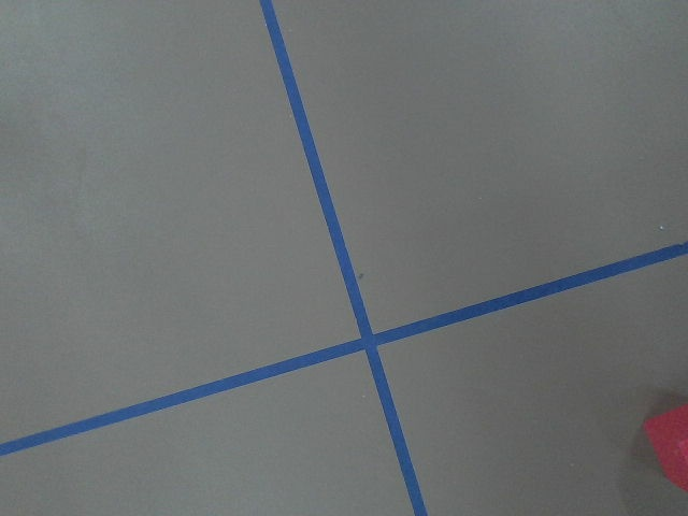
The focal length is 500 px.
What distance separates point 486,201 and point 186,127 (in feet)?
0.877

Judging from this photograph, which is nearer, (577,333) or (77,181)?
(577,333)

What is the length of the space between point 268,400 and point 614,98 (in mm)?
386

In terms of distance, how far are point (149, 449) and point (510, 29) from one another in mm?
474

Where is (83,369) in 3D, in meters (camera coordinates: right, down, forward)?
(-0.229, 0.096, 0.438)

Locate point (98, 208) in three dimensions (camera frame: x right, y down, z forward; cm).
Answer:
(-21.7, -4.6, 44.1)

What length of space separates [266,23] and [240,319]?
0.260 m

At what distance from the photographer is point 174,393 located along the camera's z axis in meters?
0.432

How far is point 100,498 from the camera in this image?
43.3 centimetres

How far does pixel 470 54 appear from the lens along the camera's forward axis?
16.71 inches

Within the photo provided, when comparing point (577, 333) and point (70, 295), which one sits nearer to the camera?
point (577, 333)

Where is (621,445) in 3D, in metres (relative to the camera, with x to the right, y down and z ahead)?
(0.227, 0.152, 0.407)

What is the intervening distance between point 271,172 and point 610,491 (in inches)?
15.23

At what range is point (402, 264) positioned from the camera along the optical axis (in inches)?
16.64

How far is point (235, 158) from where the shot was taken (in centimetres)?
43.5

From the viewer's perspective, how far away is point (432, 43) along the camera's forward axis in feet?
1.400

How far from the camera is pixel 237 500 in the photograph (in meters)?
0.425

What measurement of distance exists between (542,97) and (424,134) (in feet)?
0.339

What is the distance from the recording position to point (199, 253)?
43.4 cm

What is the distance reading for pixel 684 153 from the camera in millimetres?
411

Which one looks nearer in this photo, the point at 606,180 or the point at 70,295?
the point at 606,180
